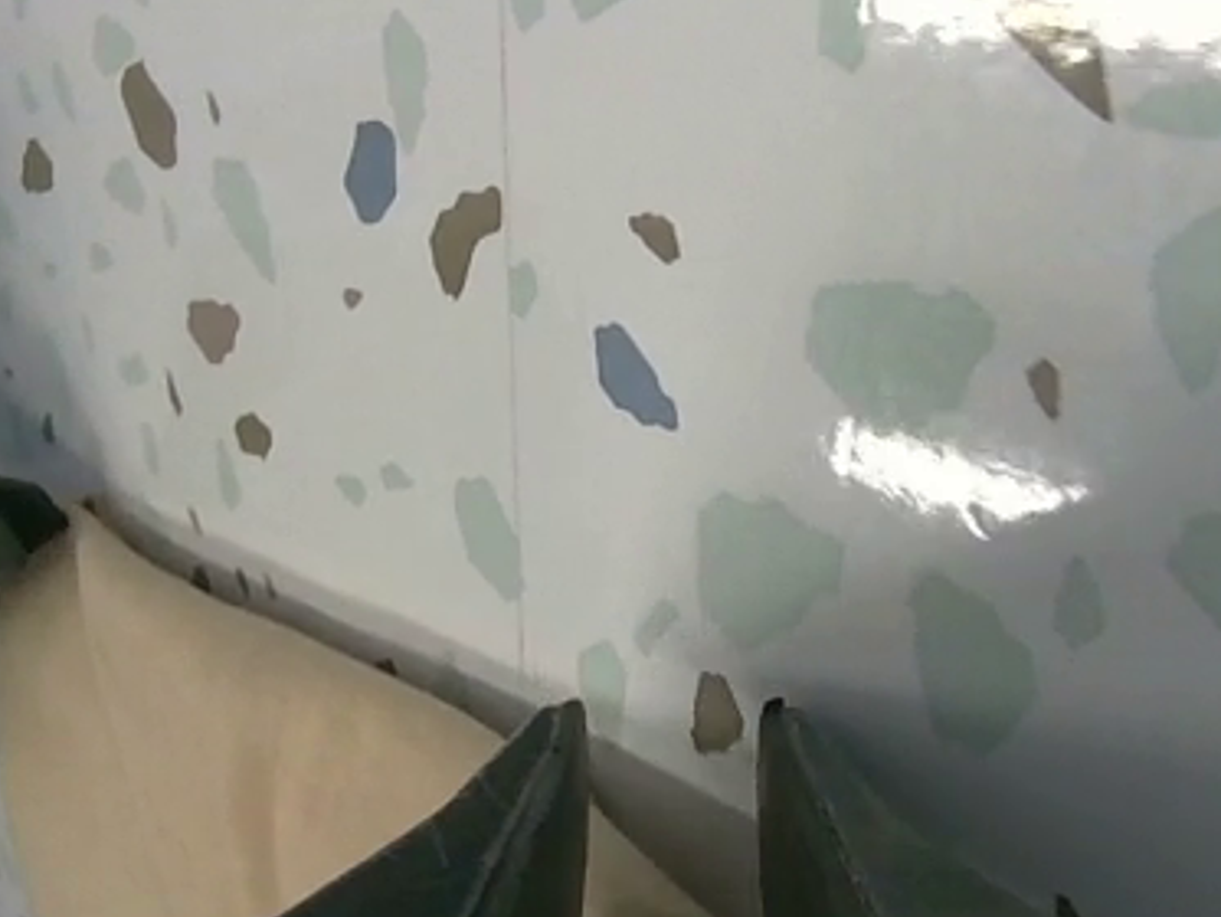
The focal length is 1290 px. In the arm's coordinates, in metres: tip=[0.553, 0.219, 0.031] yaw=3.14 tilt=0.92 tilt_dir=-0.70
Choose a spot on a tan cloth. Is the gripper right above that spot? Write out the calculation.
Tan cloth: pixel (207, 764)
Spot straight below the gripper: (737, 698)
Offset right in the image ≈ -0.106 m
Offset up in the image ≈ -0.040 m
Image right, in the arm's axes = (cos(yaw), sin(yaw)) = (cos(3.14), sin(3.14)) = (-1.000, 0.002)
Image up, in the arm's axes = (-sin(yaw), cos(yaw)) = (-0.002, -1.000)
Move = offset right × image right + offset up × image up = -0.106 × (-1.000, 0.002) + (-0.040) × (-0.002, -1.000) = (0.106, 0.040) m
Goal = tip + move = (0.553, 0.219) + (0.106, 0.040) = (0.659, 0.259) m
Distance to move = √(0.106² + 0.040²) = 0.113 m
Lined up (within 0.02 m)? 0.113 ≥ 0.02, so no
